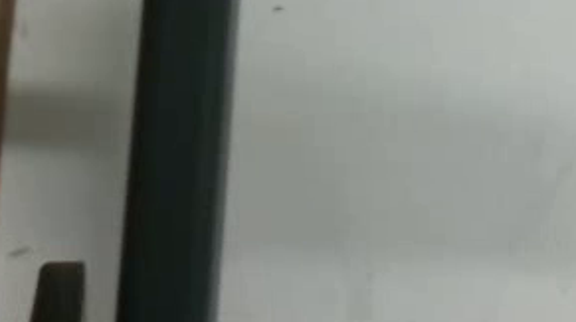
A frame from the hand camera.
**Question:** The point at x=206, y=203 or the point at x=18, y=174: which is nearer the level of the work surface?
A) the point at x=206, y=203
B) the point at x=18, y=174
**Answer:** B

